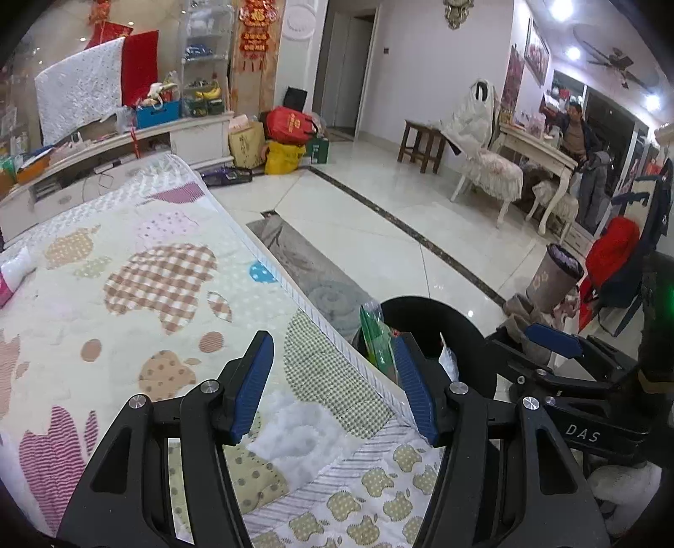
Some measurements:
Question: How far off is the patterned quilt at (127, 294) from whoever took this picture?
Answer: It's roughly 20.1 cm from the lens.

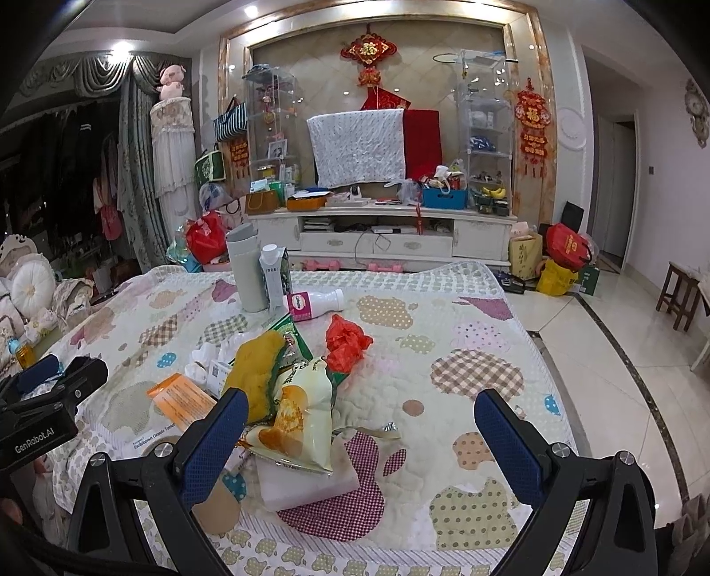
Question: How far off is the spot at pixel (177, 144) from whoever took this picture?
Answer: It's roughly 173.2 cm from the lens.

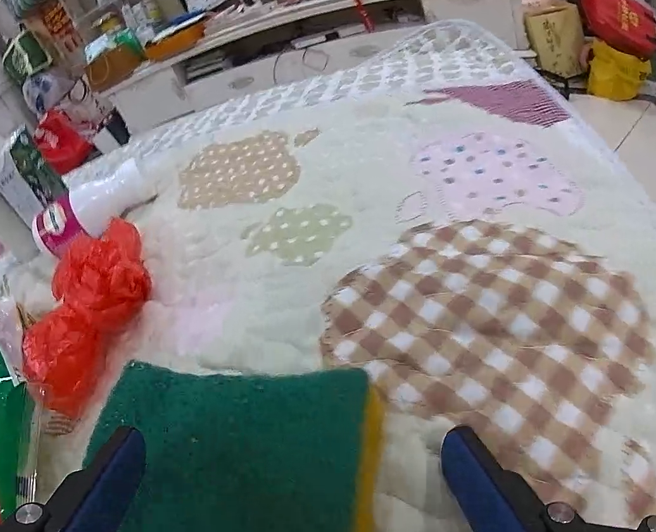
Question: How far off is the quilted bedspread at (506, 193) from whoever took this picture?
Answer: It's roughly 18.8 cm from the lens.

